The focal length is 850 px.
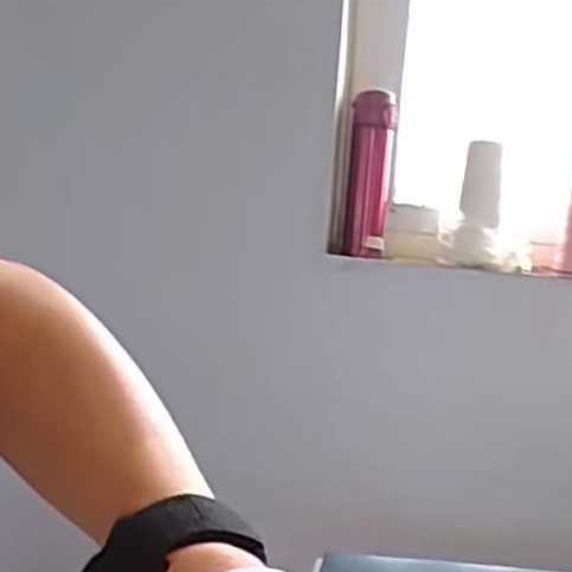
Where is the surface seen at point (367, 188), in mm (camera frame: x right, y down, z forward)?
(115, -130, 1181)

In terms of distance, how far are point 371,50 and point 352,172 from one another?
310mm

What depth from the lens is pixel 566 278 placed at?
1.134 meters

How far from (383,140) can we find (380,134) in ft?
0.038

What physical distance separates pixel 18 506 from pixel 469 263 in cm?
66.7

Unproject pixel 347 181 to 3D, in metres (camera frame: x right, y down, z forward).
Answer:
(0.086, -0.136, 1.158)

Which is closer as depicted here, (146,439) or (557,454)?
(146,439)

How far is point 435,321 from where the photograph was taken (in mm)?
1177

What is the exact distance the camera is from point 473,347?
1.180m

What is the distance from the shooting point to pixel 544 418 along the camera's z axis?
1.169 metres

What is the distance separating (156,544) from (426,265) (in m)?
0.901

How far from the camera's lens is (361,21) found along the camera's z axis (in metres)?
1.356

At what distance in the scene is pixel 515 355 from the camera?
1.152 m

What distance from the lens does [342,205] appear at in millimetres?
1169

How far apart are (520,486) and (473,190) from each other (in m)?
0.431

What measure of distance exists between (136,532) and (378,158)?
0.935 metres

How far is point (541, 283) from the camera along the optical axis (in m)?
1.132

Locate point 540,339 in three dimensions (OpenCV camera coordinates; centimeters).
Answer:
(35.0, 7.1, 113.9)

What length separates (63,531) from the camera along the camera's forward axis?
1.129m
